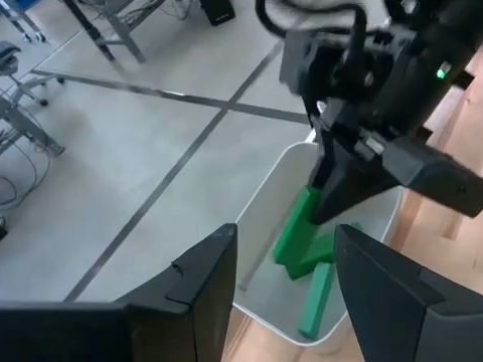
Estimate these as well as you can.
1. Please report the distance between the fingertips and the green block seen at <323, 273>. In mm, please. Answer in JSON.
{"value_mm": 245}
